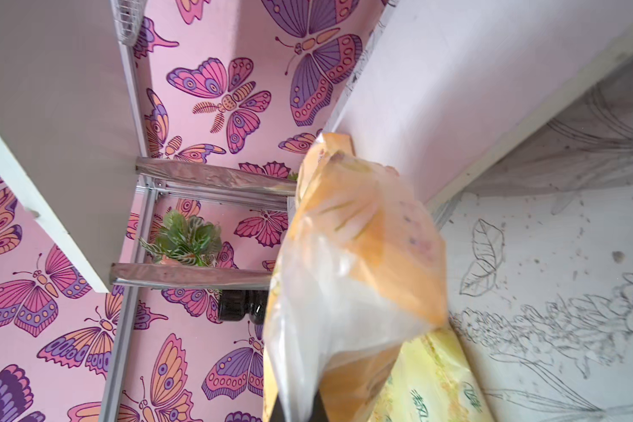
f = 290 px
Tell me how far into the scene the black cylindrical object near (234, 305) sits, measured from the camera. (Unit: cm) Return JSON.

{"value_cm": 65.1}

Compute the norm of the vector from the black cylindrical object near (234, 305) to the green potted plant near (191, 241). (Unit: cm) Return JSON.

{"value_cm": 16.5}

